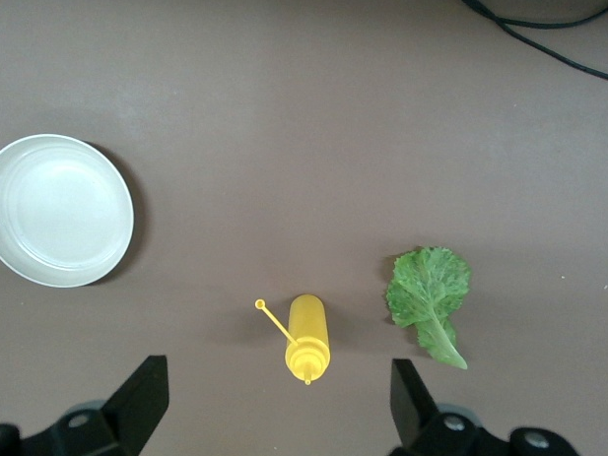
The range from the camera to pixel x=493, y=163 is 50 centimeters.
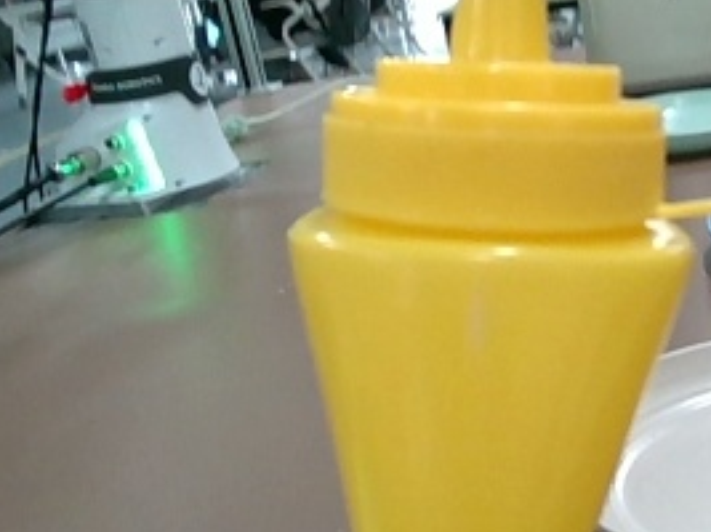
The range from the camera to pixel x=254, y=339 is 75 centimeters.
